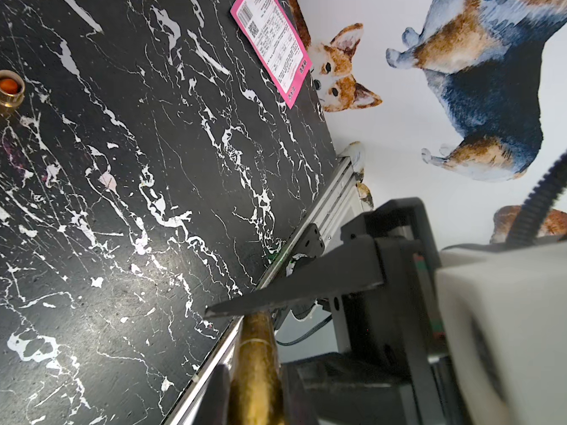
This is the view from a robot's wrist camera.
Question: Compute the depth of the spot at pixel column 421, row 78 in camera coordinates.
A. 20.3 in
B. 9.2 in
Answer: A.

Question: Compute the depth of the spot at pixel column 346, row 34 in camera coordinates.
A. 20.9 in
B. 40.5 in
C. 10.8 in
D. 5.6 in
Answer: A.

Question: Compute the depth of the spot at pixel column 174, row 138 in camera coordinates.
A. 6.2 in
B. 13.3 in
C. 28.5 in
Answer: B.

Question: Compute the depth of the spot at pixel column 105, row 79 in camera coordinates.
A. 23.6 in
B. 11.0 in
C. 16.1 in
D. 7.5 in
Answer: B.

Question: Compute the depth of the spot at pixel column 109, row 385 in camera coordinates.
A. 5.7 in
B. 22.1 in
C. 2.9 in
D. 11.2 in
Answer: D.

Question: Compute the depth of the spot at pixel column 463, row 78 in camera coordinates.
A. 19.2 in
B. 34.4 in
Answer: A.

